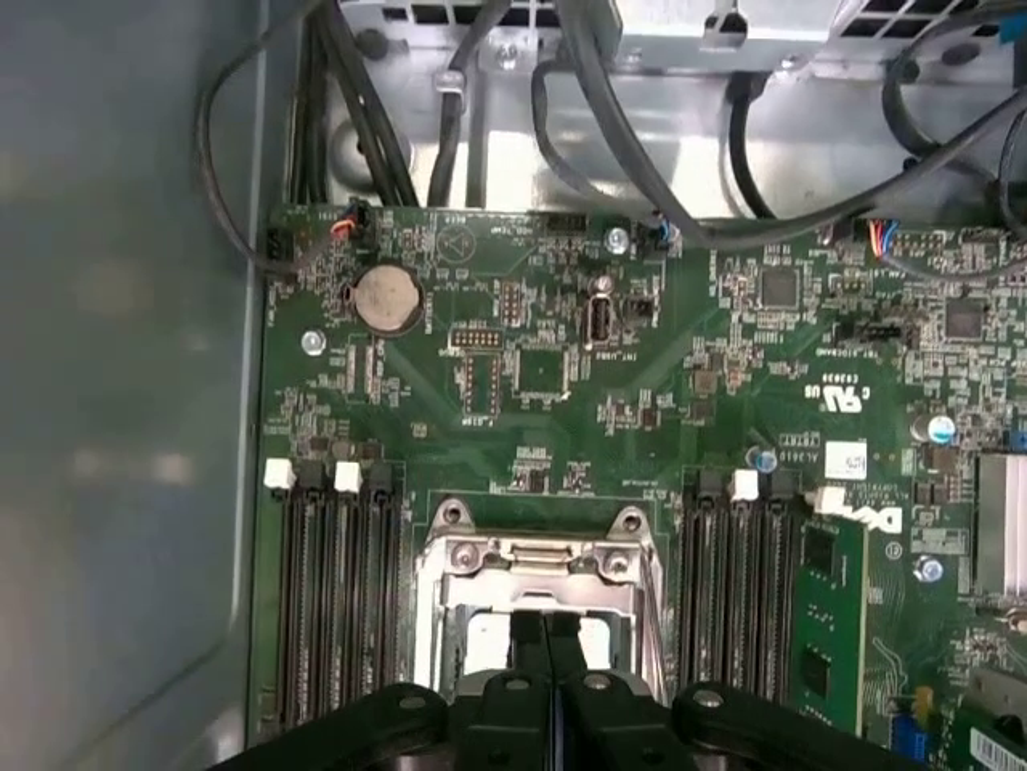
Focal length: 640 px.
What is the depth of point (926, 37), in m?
0.190
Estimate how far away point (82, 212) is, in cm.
12.1
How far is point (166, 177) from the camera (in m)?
0.149
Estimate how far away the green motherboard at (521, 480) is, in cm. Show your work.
True size: about 21.8 cm
Opposite edges: (263, 470), (978, 500)
Size in the image = sqrt((978 - 263)^2 + (500 - 470)^2) = 716 px
Depth = focal length * true size / size in the image = 640 * 21.8 / 716 = 19.5 cm
